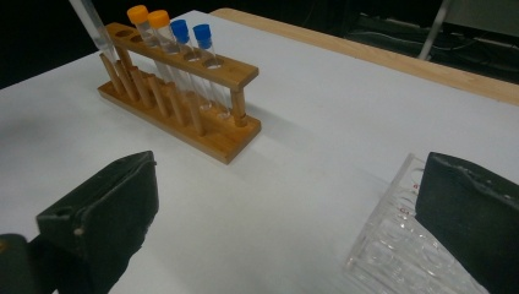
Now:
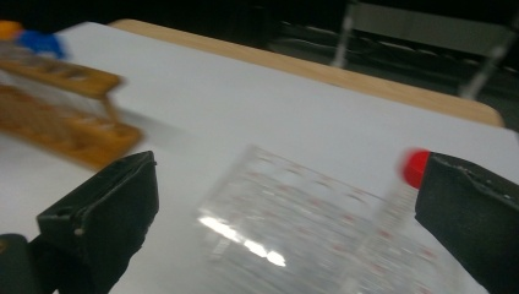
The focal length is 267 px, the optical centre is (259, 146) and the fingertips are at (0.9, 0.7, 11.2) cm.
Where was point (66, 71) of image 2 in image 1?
[204, 59]
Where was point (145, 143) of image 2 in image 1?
[262, 135]
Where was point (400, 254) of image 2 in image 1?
out of view
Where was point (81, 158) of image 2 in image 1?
[205, 144]
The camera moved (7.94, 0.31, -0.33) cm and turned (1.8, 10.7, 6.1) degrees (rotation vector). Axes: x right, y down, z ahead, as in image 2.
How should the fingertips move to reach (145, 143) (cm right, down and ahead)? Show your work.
In image 1: (262, 135)
Lens distortion: small
Corrected for the turn = (262, 135) rotated by (-1.8, -10.7, -6.1) degrees = (211, 146)
Shift in x = 211 - 145 = 66 px
Pixels from centre = 211 - 259 = -48 px
Depth = (focal length * move right - pixels from centre * move ahead) / shift = (267 * 7.94 - (-48) * (-0.33)) / 66 = (2119.98 - 15.84) / 66 = 2104.14 / 66 = 31.9 cm
Right of the camera = (x - centre x) * depth / focal length = (145 - 259) * 31.9 / 267 = -13.6 cm
Down from the camera = (y - centre y) * depth / focal length = (143 - 146) * 31.9 / 267 = -0.4 cm
Offset = (right, down, depth) - fingertips = (-13.6, -0.4, 31.9) - (0.9, 0.7, 11.2) = (-14.5, -1.1, 20.7) cm
Between the fingers? no
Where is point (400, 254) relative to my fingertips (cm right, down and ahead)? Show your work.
In image 1: out of view, so can't triangulate
Depth: about 21.2 cm
Right of the camera: about 11.4 cm
Down from the camera: about 8.6 cm
Offset = (right, down, depth) - fingertips = (11.4, 8.6, 21.2) - (0.9, 0.7, 11.2) = (10.5, 7.9, 10.0) cm
Between the fingers? no
